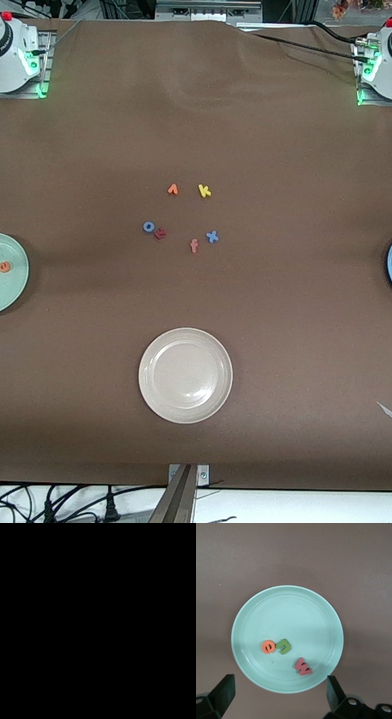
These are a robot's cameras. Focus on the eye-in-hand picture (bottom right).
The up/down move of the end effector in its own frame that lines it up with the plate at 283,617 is five centimetres up.
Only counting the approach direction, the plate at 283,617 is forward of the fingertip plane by thirteen centimetres.
